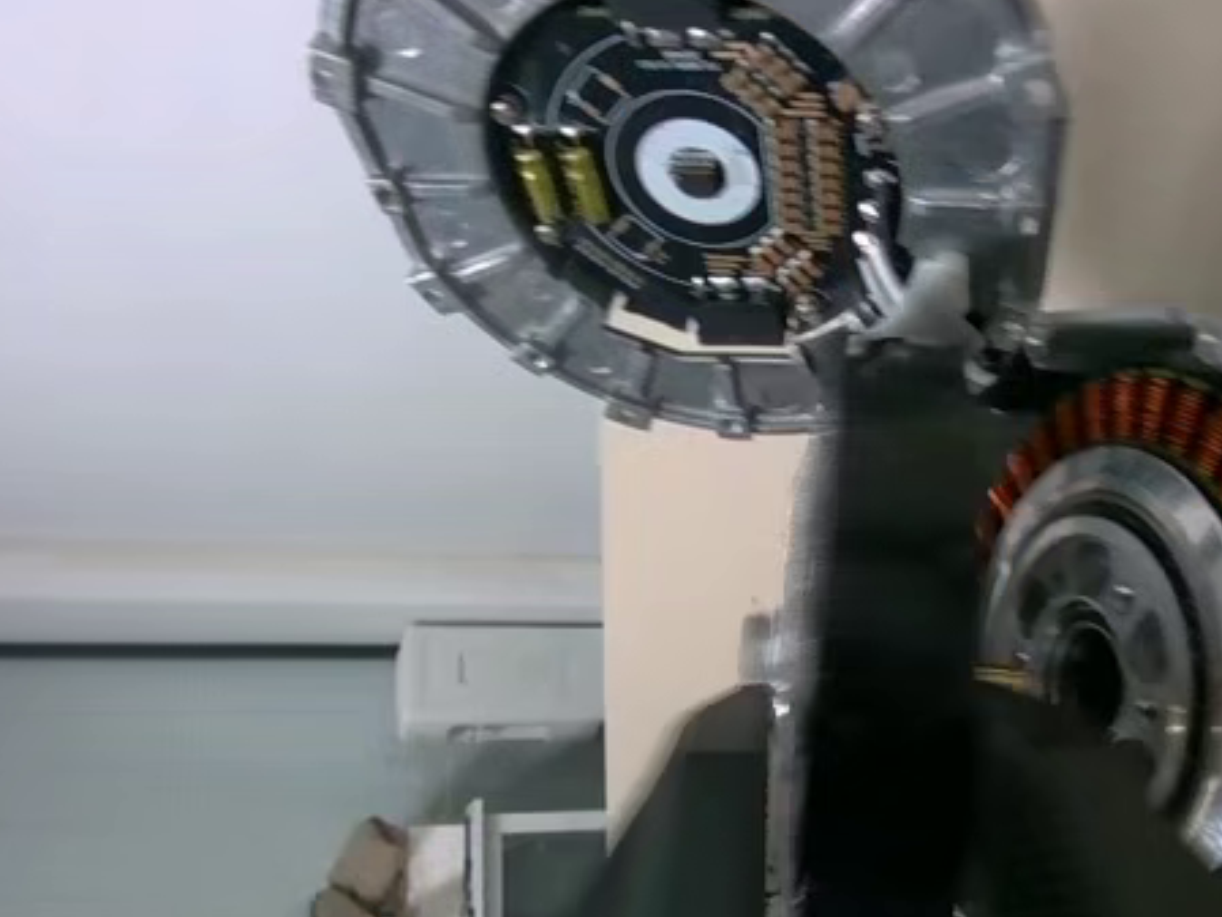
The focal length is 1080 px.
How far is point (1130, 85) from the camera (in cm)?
16.4
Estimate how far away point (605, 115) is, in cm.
13.2
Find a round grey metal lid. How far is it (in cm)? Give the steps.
Position in the image: (657, 202)
Edge pixels: (371, 189), (1054, 189)
Apparent size = 1054 − 371 = 683 px
Actual size ≈ 8.7 cm
Depth = focal length × actual size ÷ apparent size = 1080 × 8.7 ÷ 683 = 13.8 cm
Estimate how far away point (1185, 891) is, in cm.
7.0
